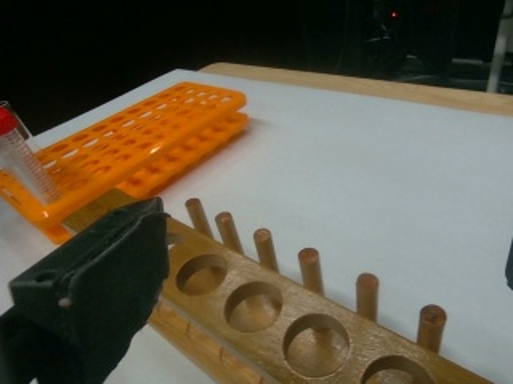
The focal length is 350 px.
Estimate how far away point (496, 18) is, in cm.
180.2
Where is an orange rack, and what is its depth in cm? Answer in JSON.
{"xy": [130, 154], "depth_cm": 33.0}
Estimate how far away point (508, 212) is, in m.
0.268
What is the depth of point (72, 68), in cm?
102.5
